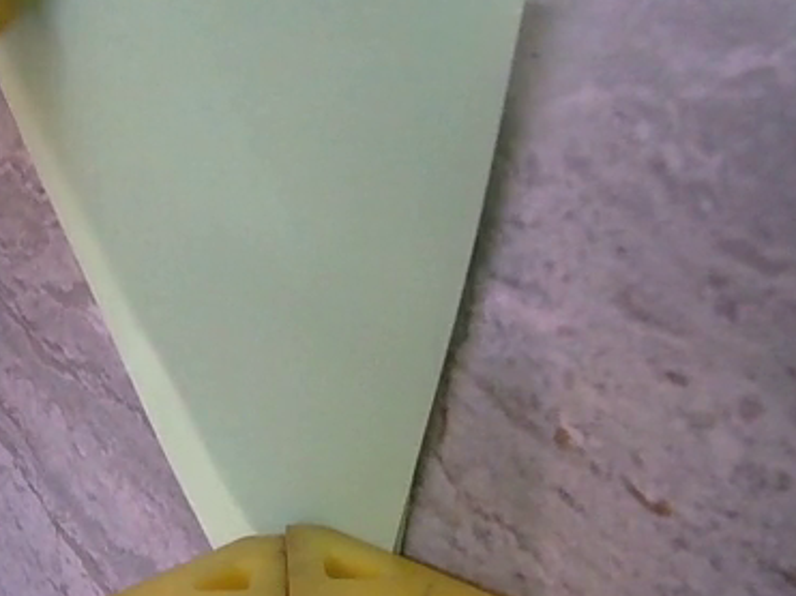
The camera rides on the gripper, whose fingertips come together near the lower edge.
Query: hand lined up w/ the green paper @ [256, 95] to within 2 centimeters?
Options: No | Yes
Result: No
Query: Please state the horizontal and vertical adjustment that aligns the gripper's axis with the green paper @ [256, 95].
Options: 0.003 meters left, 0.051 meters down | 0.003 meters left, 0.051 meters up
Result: 0.003 meters left, 0.051 meters up
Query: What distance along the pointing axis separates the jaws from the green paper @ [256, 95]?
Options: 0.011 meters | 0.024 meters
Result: 0.011 meters
